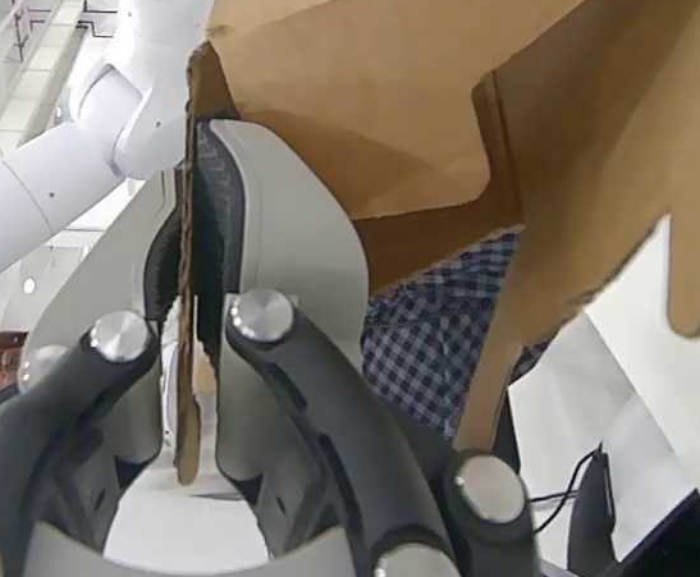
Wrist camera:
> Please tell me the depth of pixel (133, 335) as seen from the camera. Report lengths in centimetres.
Maybe 7.8 cm.
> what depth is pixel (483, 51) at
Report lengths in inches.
Maybe 4.1 in.
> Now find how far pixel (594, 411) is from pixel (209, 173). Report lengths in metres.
Estimated: 1.336 m.
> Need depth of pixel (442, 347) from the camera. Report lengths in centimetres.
Close to 87.9 cm.
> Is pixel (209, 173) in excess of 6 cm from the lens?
yes
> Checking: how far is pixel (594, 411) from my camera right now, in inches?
It's about 52.3 in away.
